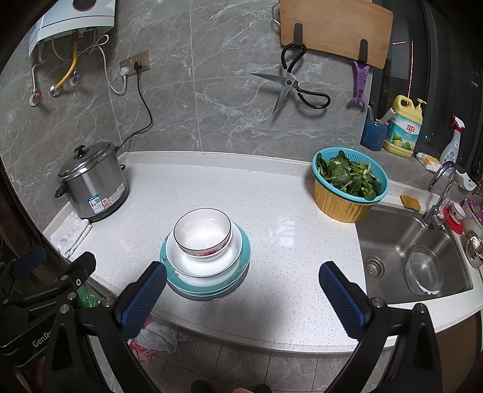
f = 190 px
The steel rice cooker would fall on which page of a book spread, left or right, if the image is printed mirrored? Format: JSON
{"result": "right"}
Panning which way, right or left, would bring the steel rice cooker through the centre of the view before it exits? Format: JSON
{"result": "left"}
